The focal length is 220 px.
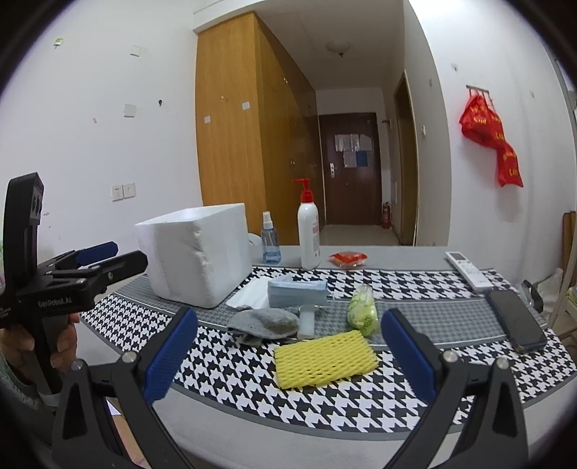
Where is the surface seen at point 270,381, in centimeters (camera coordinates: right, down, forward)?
(-2.0, 15.1, 21.3)

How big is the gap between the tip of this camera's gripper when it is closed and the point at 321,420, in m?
0.134

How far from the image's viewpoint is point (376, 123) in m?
3.197

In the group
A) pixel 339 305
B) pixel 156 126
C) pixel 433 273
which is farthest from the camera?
pixel 156 126

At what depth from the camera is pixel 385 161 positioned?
3374mm

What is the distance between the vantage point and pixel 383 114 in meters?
3.102

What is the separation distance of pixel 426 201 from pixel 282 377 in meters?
1.902

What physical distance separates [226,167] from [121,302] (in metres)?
1.410

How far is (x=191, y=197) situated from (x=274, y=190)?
0.670m

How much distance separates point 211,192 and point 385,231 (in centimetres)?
278.7

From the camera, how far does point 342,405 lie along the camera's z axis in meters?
0.172

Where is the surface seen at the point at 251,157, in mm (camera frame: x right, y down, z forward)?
(-271, -640, 1505)

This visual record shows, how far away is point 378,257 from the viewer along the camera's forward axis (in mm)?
520

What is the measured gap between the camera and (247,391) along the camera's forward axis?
0.652 ft

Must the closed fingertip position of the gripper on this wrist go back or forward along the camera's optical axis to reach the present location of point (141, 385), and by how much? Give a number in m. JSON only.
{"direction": "back", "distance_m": 0.076}

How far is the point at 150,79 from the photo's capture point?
97.8 cm

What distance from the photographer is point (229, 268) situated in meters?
0.411

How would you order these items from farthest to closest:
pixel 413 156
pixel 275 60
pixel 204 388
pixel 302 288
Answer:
pixel 413 156 → pixel 275 60 → pixel 302 288 → pixel 204 388

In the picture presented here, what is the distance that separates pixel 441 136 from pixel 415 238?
3.708 feet

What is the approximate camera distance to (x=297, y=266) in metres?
0.519

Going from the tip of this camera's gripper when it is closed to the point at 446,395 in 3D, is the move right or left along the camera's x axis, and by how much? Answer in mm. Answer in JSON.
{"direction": "right", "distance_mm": 48}

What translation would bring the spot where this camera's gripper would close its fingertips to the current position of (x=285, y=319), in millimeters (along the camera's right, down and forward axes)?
(-6, 60, 149)

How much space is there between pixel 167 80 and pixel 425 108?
1997 millimetres

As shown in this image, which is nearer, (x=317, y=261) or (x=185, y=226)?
(x=185, y=226)

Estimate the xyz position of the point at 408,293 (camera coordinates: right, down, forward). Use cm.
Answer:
(21.5, 8.6, 35.1)

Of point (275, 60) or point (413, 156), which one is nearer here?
point (275, 60)

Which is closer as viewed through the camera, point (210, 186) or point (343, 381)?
point (343, 381)
